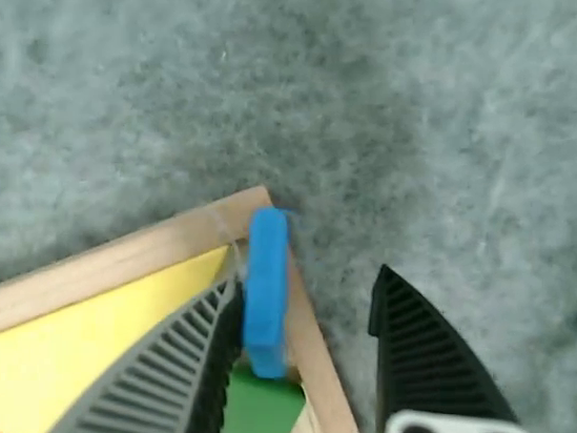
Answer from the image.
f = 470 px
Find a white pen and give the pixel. white pen not found
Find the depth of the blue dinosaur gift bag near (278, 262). not in this picture
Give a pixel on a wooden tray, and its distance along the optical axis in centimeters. (114, 264), 12 centimetres
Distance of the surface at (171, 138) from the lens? 12 centimetres
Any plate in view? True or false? false
